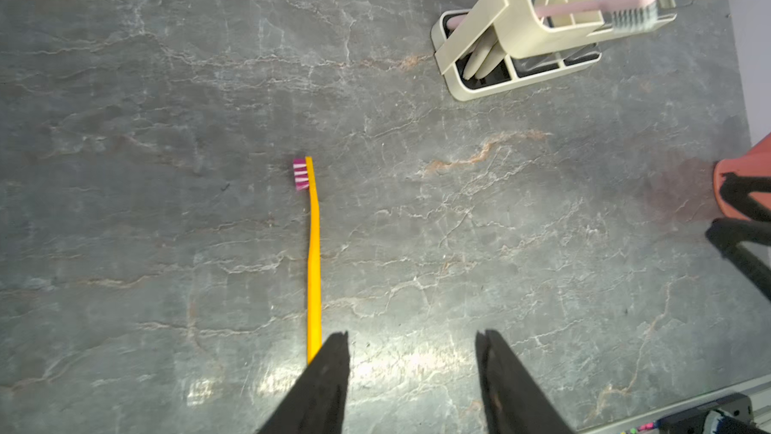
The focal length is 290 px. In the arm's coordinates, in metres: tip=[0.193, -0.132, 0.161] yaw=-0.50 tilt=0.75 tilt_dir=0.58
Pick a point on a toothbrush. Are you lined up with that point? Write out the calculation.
Toothbrush: pixel (303, 164)
Where the gripper would land, going straight down: (333, 286)
Gap right in the image ≈ -0.028 m
Gap up in the image ≈ 0.088 m
Image right, in the arm's axes = (cos(yaw), sin(yaw)) = (cos(-0.50), sin(-0.50)) = (0.878, -0.479)
Image up, in the arm's axes = (-sin(yaw), cos(yaw)) = (0.479, 0.878)
Move = gap right × image right + gap up × image up = -0.028 × (0.878, -0.479) + 0.088 × (0.479, 0.878) = (0.018, 0.091) m
Goal = tip + move = (0.193, -0.132) + (0.018, 0.091) = (0.211, -0.041) m
Distance to move = √(0.018² + 0.091²) = 0.093 m
Lined up (within 0.02 m)? 0.093 ≥ 0.02, so no
